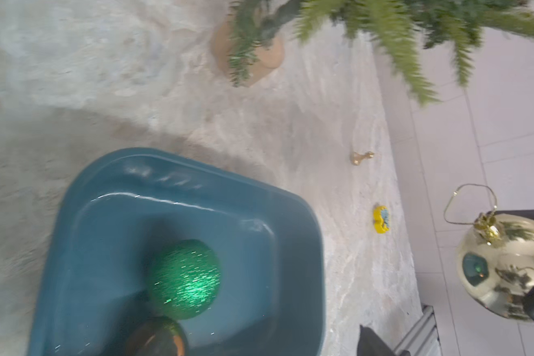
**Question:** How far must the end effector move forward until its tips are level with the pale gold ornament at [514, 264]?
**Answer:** Roughly 6.3 centimeters

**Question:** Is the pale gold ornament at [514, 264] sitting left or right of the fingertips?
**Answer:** Right

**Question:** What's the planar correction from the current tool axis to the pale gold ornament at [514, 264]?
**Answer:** 14.8 centimeters to the right, 2.8 centimeters down

